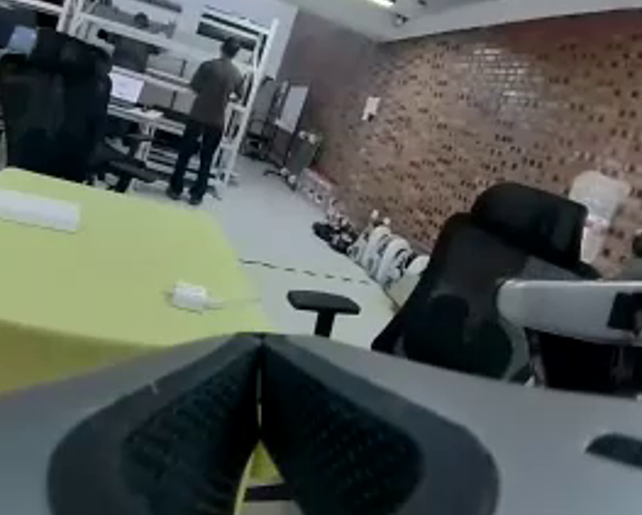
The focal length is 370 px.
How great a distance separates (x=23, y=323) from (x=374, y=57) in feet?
16.243

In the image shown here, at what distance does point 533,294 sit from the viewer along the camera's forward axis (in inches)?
7.81

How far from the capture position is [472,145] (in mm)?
2881

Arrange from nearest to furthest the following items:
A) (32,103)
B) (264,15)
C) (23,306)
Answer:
(23,306) < (32,103) < (264,15)

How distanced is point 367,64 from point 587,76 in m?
3.171

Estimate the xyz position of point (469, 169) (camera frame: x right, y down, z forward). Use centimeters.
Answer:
(121.5, -66.2, 288.7)

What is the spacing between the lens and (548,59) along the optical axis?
225.0 centimetres

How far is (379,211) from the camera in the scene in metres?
3.894

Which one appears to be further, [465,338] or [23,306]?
[465,338]

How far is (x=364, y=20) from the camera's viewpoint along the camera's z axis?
392.2 centimetres

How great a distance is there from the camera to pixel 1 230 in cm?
51.3

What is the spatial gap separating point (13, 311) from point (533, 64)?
10.370 feet

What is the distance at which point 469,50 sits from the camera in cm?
294.1

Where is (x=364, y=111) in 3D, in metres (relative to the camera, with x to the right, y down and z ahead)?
(0.600, -1.822, 4.443)

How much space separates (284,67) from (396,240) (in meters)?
3.538

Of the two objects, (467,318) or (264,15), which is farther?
(264,15)

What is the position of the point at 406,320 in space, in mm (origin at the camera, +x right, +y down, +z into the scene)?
(262, 198, 1173)

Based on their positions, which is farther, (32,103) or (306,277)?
(306,277)

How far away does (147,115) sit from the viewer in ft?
8.215

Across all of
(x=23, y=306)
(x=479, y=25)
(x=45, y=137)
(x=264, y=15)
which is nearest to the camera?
(x=23, y=306)

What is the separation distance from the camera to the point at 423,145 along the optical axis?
3.421m

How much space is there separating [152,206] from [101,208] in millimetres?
170

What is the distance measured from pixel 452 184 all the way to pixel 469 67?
3.511ft
